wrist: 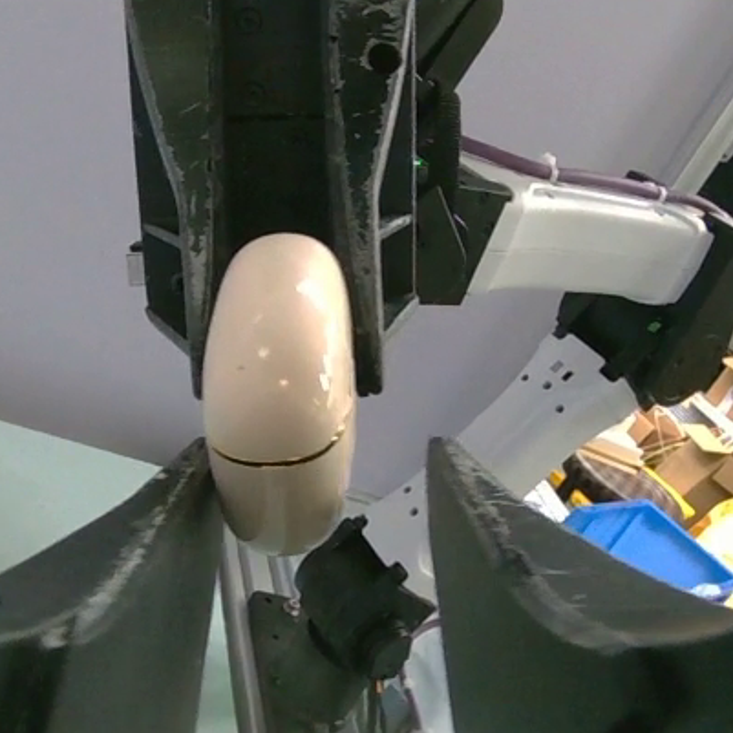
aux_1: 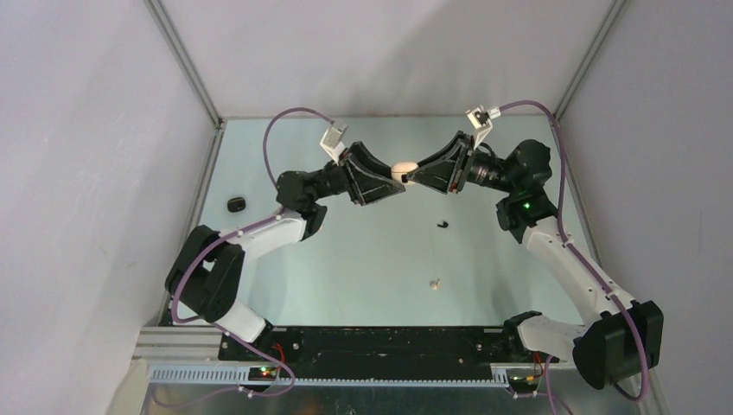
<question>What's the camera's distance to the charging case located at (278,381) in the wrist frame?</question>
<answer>The charging case located at (278,381) in the wrist frame sits about 11.5 centimetres away.</answer>
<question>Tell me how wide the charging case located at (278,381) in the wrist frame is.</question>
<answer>That'd be about 2.4 centimetres.</answer>
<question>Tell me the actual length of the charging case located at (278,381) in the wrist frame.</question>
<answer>Roughly 5.1 centimetres.</answer>
